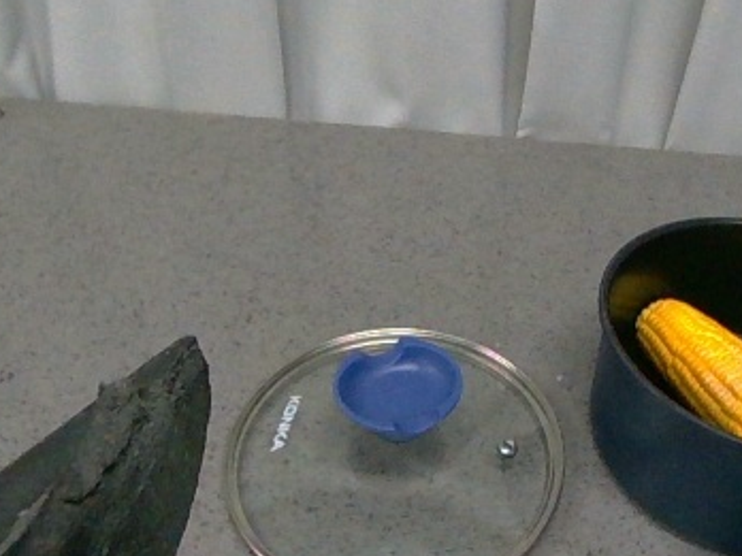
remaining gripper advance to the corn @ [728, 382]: 9 in
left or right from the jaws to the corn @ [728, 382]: right
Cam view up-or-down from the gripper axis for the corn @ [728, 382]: down
